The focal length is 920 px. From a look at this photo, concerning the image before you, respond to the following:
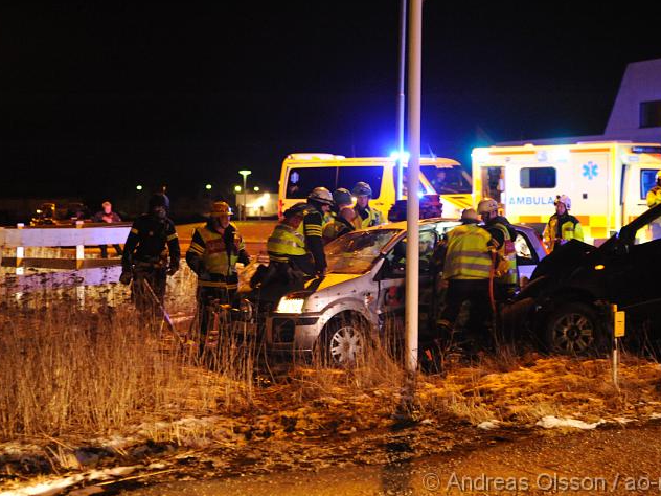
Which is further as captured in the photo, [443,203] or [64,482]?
[443,203]

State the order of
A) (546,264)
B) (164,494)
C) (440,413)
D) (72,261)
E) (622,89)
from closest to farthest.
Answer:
1. (164,494)
2. (440,413)
3. (546,264)
4. (72,261)
5. (622,89)

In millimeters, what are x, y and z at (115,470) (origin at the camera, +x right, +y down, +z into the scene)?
(-1272, 1316, 5522)

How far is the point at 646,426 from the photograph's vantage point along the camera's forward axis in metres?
6.28

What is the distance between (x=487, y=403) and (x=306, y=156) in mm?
16293

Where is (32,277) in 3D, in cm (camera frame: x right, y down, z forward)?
(-358, 36, 1124)

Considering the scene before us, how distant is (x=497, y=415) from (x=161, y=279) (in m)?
4.73

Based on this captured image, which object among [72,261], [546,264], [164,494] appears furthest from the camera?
[72,261]

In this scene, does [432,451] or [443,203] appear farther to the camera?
[443,203]

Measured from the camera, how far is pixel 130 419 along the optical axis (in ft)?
21.0

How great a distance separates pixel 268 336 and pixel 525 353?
2461mm

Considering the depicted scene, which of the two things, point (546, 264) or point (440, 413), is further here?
point (546, 264)

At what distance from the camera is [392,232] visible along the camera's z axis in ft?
32.2

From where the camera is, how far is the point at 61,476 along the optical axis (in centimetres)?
540

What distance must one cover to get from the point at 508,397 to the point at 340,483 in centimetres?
234

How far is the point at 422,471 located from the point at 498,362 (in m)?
3.12

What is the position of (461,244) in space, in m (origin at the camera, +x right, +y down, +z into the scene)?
(1.26, -0.03, 8.82)

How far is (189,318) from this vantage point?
37.9 ft

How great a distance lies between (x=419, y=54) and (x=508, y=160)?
40.3 feet

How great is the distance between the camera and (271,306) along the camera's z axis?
875 centimetres

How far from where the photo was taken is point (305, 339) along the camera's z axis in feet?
28.1

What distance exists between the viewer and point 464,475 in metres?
5.32

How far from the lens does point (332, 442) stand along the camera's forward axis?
20.1ft
